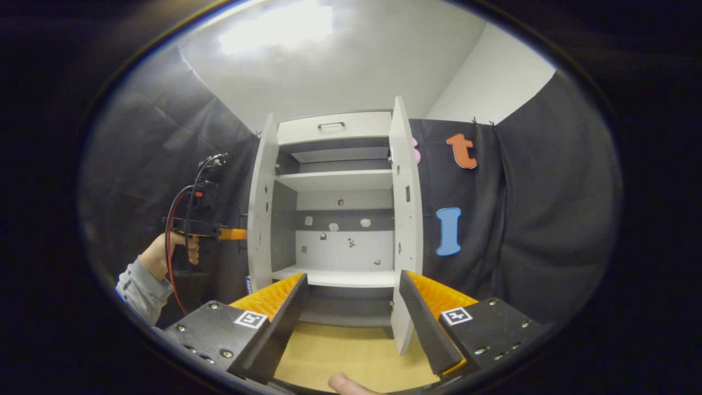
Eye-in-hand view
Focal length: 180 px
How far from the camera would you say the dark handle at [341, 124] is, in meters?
0.624 m

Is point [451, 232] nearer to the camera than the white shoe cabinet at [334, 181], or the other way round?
the white shoe cabinet at [334, 181]

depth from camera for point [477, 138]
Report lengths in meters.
0.915 m

